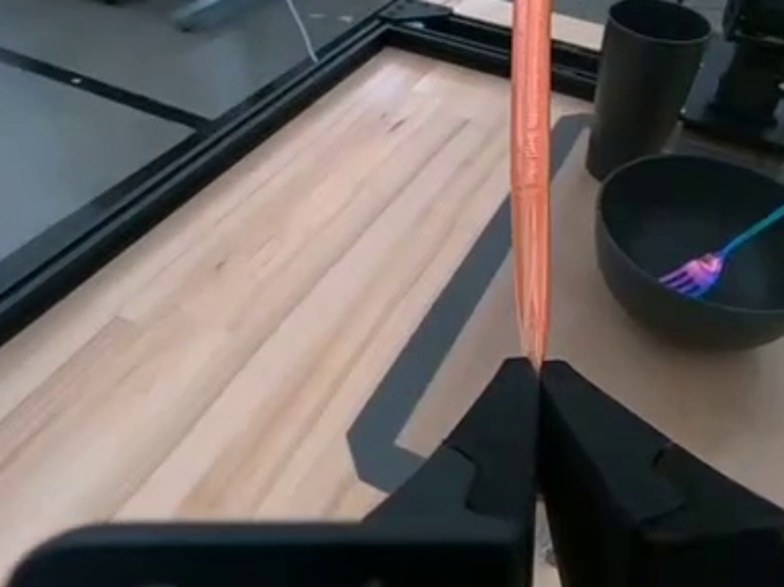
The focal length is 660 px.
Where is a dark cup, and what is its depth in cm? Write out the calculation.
Location: (656, 88)
Endpoints: (597, 83), (687, 98)
Apparent span = √((687 − 597)² + (98 − 83)²) = 91 px
Actual span ≈ 6.7 cm
Distance from the camera = focal length × actual span / apparent span = 660 × 6.7 / 91 = 48.6 cm
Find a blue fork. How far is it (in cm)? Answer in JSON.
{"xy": [780, 215], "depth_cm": 42.3}
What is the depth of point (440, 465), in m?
0.070
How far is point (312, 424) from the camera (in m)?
0.360
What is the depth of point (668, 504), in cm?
6.1
